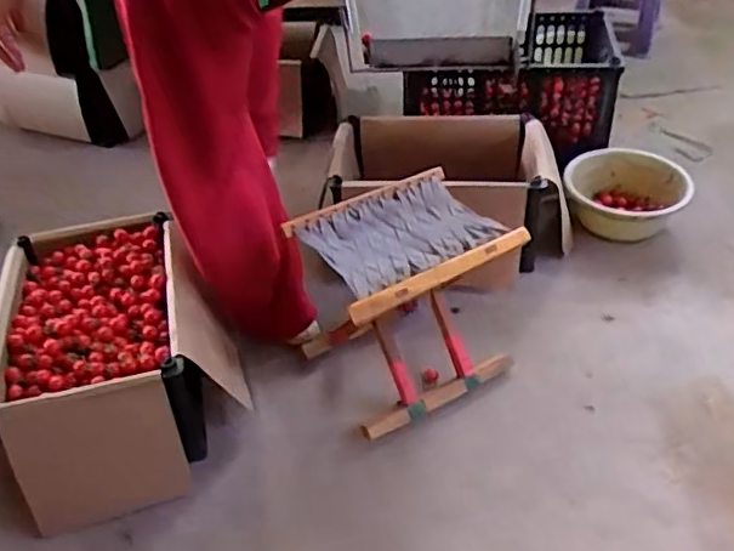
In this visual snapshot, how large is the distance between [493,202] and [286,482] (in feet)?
2.077

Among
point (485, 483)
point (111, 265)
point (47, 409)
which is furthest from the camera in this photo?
point (111, 265)

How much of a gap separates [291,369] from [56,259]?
45.5 cm

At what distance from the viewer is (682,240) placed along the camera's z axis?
56.41 inches

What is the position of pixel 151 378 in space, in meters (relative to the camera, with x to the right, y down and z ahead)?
(-0.304, 0.144, 0.968)

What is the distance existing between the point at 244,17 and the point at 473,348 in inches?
28.30

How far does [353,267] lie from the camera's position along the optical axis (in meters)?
0.986

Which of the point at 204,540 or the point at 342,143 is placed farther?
the point at 342,143

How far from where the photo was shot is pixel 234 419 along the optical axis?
1.137 metres

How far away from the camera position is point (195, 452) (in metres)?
1.067

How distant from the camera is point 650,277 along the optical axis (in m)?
1.394

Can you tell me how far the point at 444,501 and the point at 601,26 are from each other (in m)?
1.242

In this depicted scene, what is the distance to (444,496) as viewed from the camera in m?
1.050

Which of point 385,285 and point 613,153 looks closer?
point 385,285

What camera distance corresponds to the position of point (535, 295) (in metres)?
1.366

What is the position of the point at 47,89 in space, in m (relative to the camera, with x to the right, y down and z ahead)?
(-0.825, -0.481, 1.780)

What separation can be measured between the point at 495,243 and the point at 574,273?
459mm

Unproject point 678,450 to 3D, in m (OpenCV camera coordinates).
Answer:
(0.483, 0.271, 1.066)

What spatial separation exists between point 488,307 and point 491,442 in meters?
0.322

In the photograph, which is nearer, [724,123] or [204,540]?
[204,540]

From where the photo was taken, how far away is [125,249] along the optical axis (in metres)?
1.206

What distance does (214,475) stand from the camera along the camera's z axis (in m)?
1.077

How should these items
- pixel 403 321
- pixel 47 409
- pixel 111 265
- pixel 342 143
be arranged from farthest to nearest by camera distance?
pixel 342 143 → pixel 403 321 → pixel 111 265 → pixel 47 409
